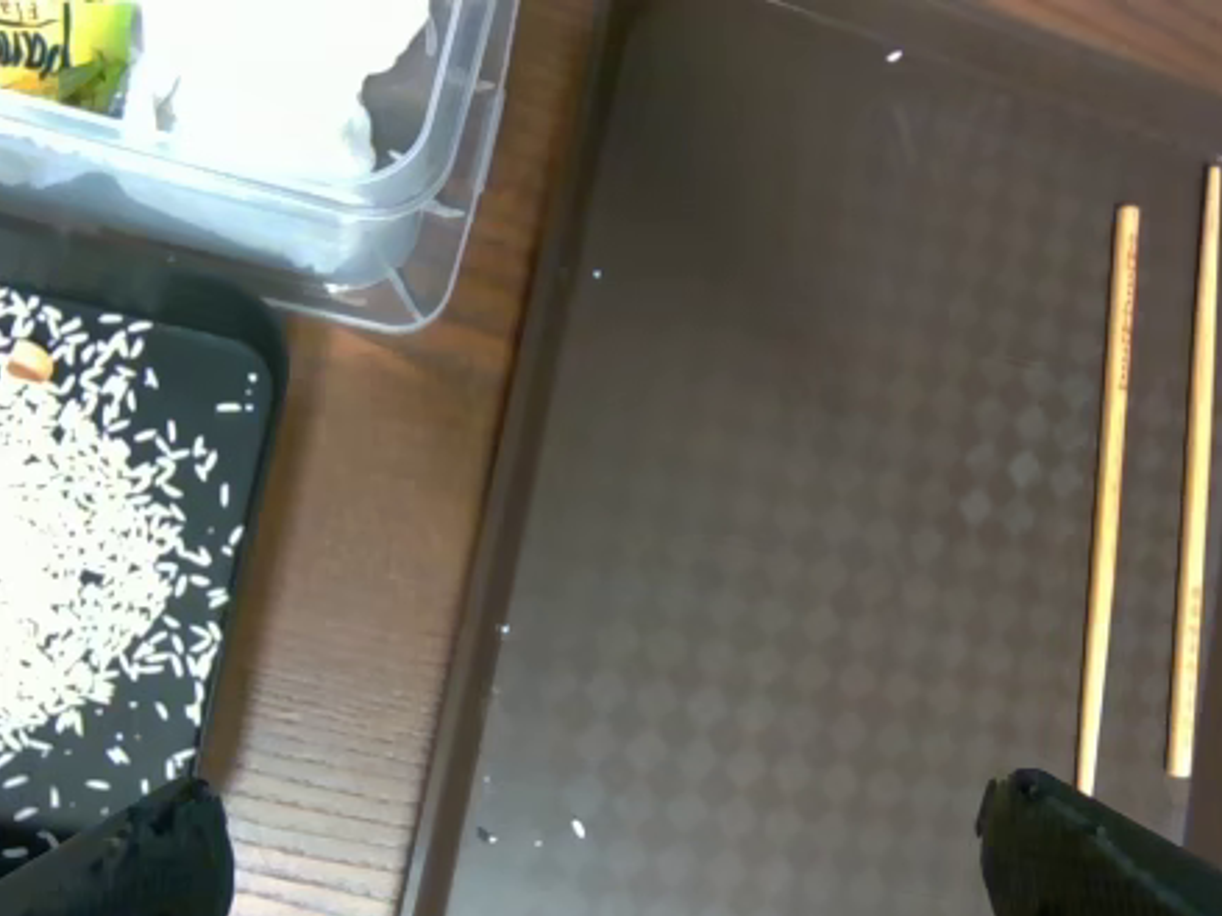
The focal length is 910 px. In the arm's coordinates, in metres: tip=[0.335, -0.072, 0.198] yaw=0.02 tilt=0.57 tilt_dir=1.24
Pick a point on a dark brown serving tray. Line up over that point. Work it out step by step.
Dark brown serving tray: at (769, 644)
Where the gripper would land: (457, 653)
Gap right in the picture ≈ 0.108 m
Gap up in the picture ≈ 0.003 m
Picture right, in the arm's axes = (cos(yaw), sin(yaw)) = (cos(0.02), sin(0.02)) = (1.000, 0.020)
Picture up, in the arm's axes = (-sin(yaw), cos(yaw)) = (-0.020, 1.000)
Move = gap right × picture right + gap up × picture up = 0.108 × (1.000, 0.020) + 0.003 × (-0.020, 1.000) = (0.108, 0.005) m
Target = tip + move = (0.335, -0.072) + (0.108, 0.005) = (0.443, -0.067) m
Length of the move = √(0.108² + 0.005²) = 0.108 m
Lined up already (within 0.02 m)? 0.108 ≥ 0.02, so no
